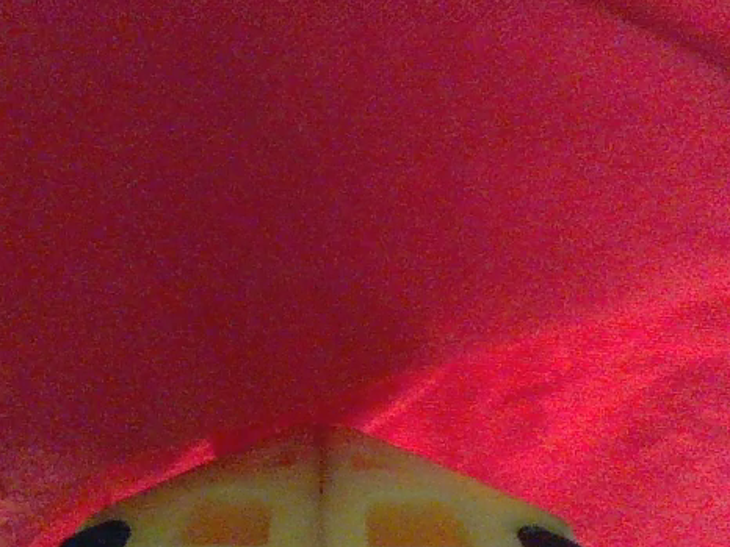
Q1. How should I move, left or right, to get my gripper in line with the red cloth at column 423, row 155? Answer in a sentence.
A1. In the photo, the red cloth at column 423, row 155 is found to the right of the gripper.

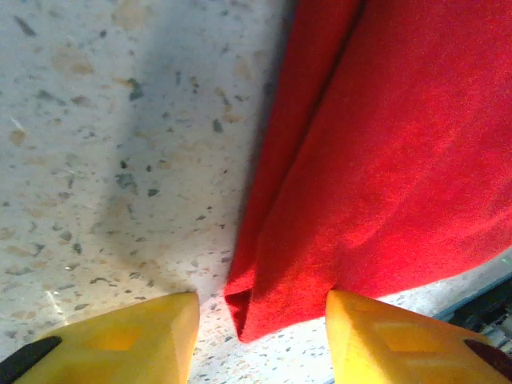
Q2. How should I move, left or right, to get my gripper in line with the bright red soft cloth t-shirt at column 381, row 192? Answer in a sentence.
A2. In the photo, the bright red soft cloth t-shirt at column 381, row 192 is found to the right of the gripper.

